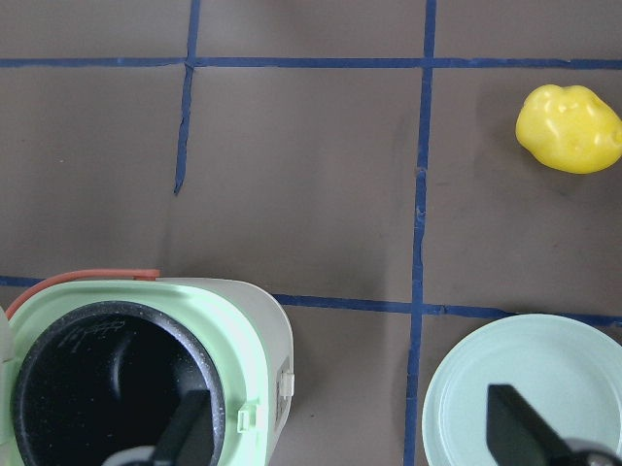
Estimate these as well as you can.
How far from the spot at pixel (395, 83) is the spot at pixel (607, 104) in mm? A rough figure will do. It comes to 200 millimetres.
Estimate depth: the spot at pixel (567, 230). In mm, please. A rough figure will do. That's 419 millimetres.
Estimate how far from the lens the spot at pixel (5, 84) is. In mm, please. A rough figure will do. Roughly 495 millimetres from the viewpoint.
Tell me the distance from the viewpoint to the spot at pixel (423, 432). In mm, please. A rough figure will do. The depth is 406 millimetres.
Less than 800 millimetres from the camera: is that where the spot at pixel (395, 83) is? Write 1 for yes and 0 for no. 1
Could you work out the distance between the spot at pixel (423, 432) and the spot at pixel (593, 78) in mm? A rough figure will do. The distance is about 368 millimetres.
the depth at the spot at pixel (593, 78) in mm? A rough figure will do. Close to 424 millimetres.
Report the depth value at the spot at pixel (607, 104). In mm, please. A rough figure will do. Maybe 421 millimetres.
